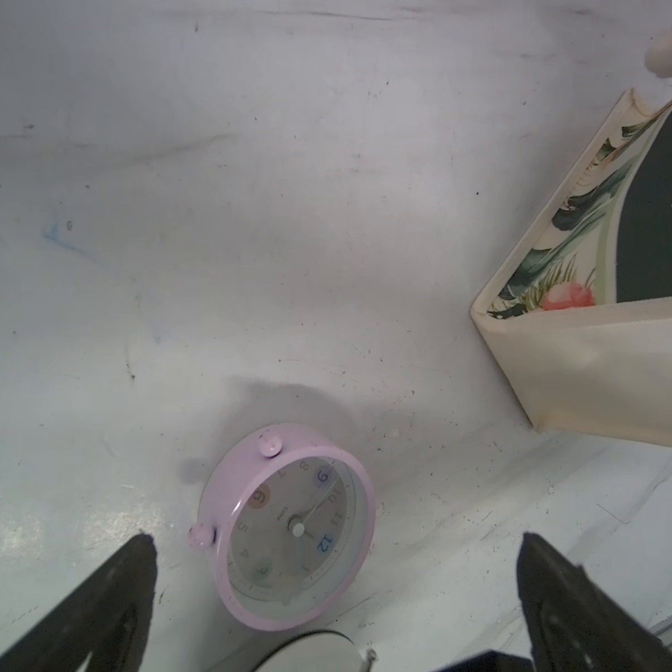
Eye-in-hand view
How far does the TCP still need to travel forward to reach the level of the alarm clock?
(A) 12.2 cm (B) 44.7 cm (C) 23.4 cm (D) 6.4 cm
D
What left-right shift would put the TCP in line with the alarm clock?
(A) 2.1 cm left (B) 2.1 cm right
A
